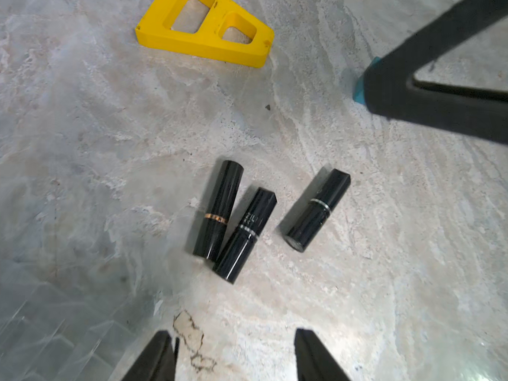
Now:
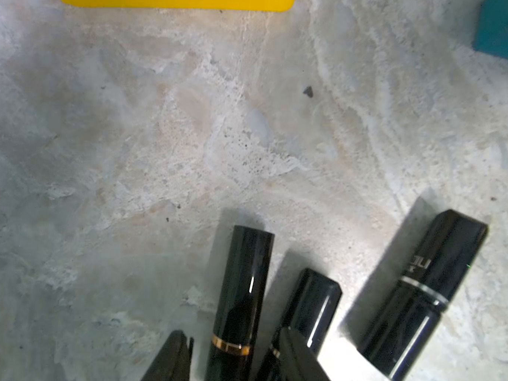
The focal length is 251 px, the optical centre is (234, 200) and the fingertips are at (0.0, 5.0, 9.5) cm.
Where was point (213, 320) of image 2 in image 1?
[204, 216]
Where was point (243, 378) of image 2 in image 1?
[220, 235]
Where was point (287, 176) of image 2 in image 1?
[253, 147]
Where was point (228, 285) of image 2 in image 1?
[216, 189]
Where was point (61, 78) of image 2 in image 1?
[132, 80]
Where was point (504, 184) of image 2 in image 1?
[367, 166]
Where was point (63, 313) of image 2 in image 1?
[113, 203]
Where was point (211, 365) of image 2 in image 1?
[203, 228]
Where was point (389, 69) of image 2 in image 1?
[311, 103]
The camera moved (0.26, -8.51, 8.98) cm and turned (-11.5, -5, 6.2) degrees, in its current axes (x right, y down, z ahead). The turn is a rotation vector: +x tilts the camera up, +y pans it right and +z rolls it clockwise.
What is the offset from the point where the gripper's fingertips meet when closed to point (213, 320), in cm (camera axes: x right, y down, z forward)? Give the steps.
Match in image 1: (204, 216)
Lens distortion: small
Without the rotation = (204, 216) rotated by (11.5, 5, -6.2) degrees = (225, 167)
Disparity in y = 167 − 320 = -153 px
Pixels from centre = 167 − 200 = -33 px
Depth = (focal length × move down − pixels from centre × move ahead) ÷ disparity = (251 × (-8.51) − (-33) × 8.98) ÷ (-153) = (-2136.01 − (-296.34)) ÷ (-153) = -1839.67 ÷ (-153) = 12.0 cm
Right of the camera ≈ -1.0 cm
Down from the camera ≈ 5.3 cm
From the fingertips = (right, down, depth) − fingertips = (-1.0, 5.3, 12.0) − (0.0, 5.0, 9.5) = (-1.0, 0.3, 2.5) cm
Would the fingertips close on that exact spot? no
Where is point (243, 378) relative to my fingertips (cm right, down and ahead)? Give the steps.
Match in image 1: (220, 235)
Lens distortion: small
Without the rotation = (220, 235) rotated by (11.5, 5, -6.2) degrees = (243, 185)
Disparity in y = 185 − 378 = -193 px
Pixels from centre = 185 − 200 = -15 px
Depth = (focal length × move down − pixels from centre × move ahead) ÷ disparity = (251 × (-8.51) − (-15) × 8.98) ÷ (-193) = (-2136.01 − (-134.7)) ÷ (-193) = -2001.31 ÷ (-193) = 10.4 cm
Right of the camera ≈ 0.4 cm
Down from the camera ≈ 6.9 cm
From the fingertips = (right, down, depth) − fingertips = (0.4, 6.9, 10.4) − (0.0, 5.0, 9.5) = (0.4, 1.9, 0.9) cm
Would the fingertips close on that exact spot? no
